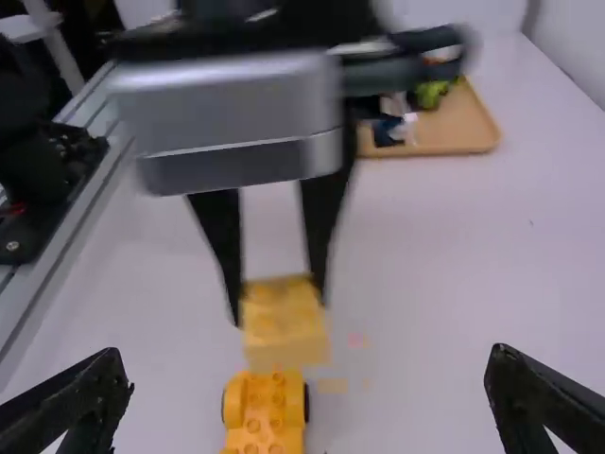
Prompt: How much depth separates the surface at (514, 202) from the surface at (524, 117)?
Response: 110 millimetres

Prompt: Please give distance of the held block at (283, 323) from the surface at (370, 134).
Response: 393 millimetres

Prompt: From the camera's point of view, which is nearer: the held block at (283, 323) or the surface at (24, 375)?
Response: The held block at (283, 323)

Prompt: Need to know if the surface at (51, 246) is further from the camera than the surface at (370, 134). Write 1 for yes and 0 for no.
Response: 0

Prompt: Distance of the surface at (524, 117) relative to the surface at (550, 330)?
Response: 337 millimetres

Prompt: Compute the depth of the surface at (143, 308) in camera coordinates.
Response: 346 millimetres

